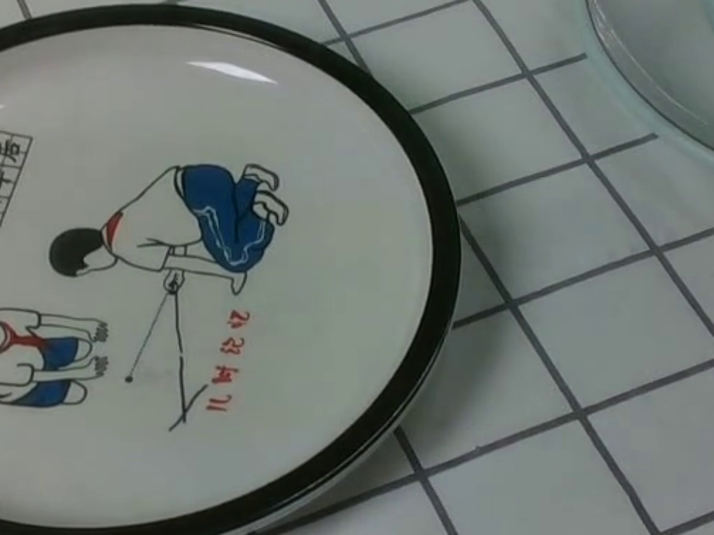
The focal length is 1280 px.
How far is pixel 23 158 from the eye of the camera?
0.383 m

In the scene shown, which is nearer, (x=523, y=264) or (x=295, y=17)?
(x=523, y=264)

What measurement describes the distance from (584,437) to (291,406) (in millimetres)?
78

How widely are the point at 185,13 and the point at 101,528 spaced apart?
17.4 cm

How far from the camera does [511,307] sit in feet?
1.195

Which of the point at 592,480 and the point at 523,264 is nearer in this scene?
the point at 592,480

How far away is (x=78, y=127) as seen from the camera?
39.1cm

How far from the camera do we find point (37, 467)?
0.323 m

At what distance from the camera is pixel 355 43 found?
0.425m

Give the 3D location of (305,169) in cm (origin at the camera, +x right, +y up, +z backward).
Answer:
(-1.5, 2.9, -38.2)

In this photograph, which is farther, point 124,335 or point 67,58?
point 67,58

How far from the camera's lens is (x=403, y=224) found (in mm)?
360

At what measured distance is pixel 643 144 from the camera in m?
0.402

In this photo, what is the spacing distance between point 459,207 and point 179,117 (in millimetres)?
90

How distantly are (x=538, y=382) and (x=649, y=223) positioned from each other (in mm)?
67

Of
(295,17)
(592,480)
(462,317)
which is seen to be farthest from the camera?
(295,17)

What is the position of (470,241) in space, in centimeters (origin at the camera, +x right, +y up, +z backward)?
(3.3, 0.7, -37.8)

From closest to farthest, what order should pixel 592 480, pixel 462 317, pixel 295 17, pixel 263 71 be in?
pixel 592 480 < pixel 462 317 < pixel 263 71 < pixel 295 17

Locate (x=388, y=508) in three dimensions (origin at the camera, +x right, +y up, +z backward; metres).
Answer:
(0.008, -0.062, -0.326)

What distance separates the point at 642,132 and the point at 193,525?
7.67 inches

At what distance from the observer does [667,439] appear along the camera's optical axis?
0.340 metres

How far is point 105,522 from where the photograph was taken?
310 millimetres

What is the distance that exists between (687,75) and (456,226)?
10.5cm
